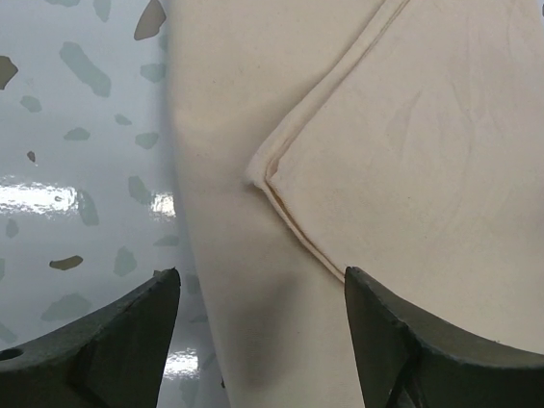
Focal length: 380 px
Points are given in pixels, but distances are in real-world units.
Q1. Measure the straight-line distance from the spot at pixel column 12, row 48 to the spot at pixel column 178, row 320.
A1. They're about 15.7 cm apart.

Q2. Please estimate how far the spot at pixel column 401, row 112 lies from the spot at pixel column 316, row 36.
A2. 7.3 cm or so.

Q3. From the spot at pixel column 13, row 191, how far is the spot at pixel column 234, row 396?
A3. They're about 14.1 cm apart.

Q4. Say how much deeper the spot at pixel column 401, row 112 sits than the spot at pixel column 62, row 250.
A4. The gap is 5.0 cm.

Q5. Estimate the camera's range to the spot at pixel column 316, row 36.
A5. Looks like 24.2 cm.

Q6. What is the depth value of the spot at pixel column 178, row 320?
A6. Depth: 19.8 cm.

Q7. What's the distance to the spot at pixel column 234, row 396 from the camera position?
A7. It's 17.4 cm away.

Q8. How far from the camera would you say the spot at pixel column 13, row 191 is?
A8. It's roughly 17.8 cm from the lens.

